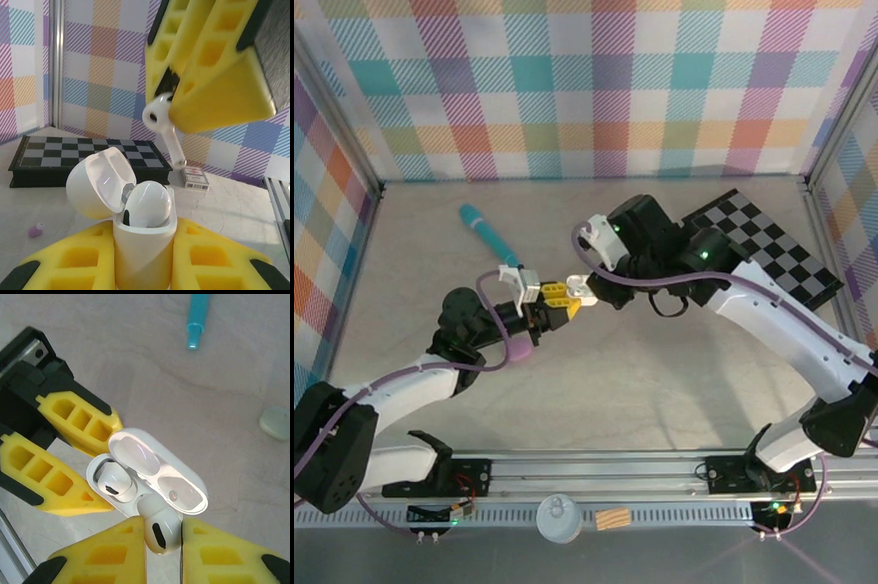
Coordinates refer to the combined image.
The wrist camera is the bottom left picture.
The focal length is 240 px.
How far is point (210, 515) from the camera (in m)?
0.35
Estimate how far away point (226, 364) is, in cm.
41.5
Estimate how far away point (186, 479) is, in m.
0.12
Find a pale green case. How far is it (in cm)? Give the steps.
Position in the image: (281, 423)
Edge pixels: (273, 436), (289, 411)
Span in the image = sqrt((289 - 273)^2 + (436 - 411)^2) = 30 px
Real span ≈ 4.5 cm
Depth = focal length * real span / span in the image = 240 * 4.5 / 30 = 36.0 cm
